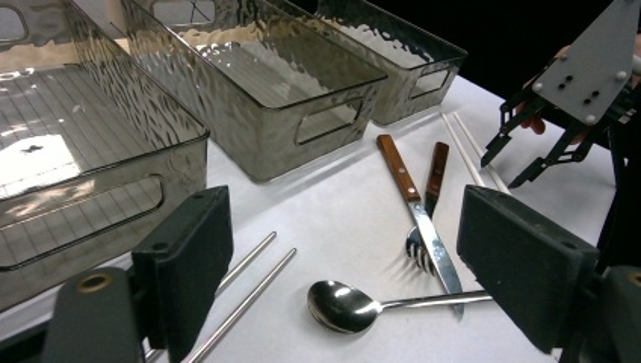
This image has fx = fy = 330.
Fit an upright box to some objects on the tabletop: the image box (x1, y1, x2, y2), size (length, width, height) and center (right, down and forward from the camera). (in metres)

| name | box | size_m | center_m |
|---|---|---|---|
| metal spoon | [307, 280, 491, 334] | [0.118, 0.028, 0.017] | [0.049, 0.088, 0.213] |

